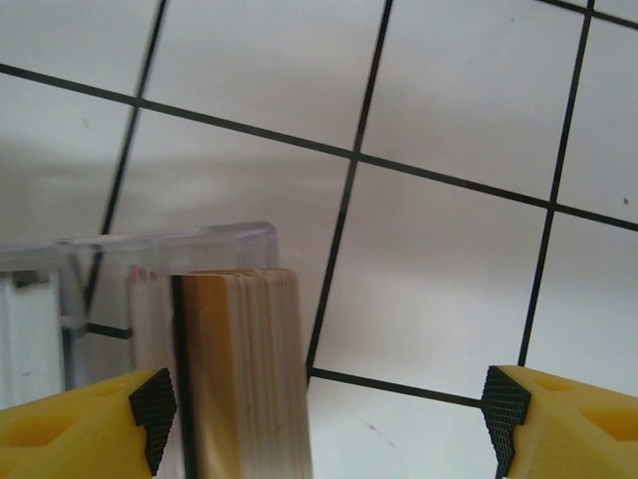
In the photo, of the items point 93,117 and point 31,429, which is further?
point 93,117

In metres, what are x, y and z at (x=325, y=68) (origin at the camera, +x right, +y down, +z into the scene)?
(0.003, -0.081, 0.181)

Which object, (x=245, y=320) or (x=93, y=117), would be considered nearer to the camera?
(x=245, y=320)

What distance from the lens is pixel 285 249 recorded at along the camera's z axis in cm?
17.7

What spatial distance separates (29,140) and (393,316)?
0.18m

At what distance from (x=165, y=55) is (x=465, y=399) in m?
0.21

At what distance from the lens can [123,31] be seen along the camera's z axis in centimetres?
17.3

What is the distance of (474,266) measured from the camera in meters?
0.19

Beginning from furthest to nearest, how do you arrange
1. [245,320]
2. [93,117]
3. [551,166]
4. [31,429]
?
[551,166], [93,117], [245,320], [31,429]

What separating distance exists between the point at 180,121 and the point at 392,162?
97mm

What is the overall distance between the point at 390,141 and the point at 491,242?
0.07m

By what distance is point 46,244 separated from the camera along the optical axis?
16.7 cm

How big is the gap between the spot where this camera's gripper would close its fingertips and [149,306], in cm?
5.3

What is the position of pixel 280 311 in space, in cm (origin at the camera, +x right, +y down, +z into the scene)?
(-0.9, 1.7, 9.8)

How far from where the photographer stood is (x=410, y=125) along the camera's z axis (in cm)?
18.4

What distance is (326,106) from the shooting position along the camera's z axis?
181 millimetres

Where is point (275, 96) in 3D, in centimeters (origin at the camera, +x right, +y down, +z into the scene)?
(-2.0, -6.7, 17.8)

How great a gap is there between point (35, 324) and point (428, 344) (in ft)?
0.50

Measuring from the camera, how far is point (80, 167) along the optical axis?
169 mm

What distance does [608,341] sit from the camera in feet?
0.63

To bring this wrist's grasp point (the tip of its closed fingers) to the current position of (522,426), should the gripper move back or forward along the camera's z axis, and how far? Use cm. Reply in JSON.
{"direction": "back", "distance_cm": 1.7}

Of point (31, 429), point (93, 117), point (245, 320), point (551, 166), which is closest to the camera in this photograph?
point (31, 429)

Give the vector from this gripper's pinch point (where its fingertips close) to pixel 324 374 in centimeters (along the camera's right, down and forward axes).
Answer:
(0.1, 2.5, 8.4)

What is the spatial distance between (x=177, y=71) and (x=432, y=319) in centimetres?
16.1

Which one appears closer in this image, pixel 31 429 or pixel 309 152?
pixel 31 429

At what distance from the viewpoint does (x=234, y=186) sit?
176 millimetres

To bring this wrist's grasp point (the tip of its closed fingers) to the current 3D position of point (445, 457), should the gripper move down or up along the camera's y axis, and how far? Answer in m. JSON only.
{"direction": "down", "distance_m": 0.065}
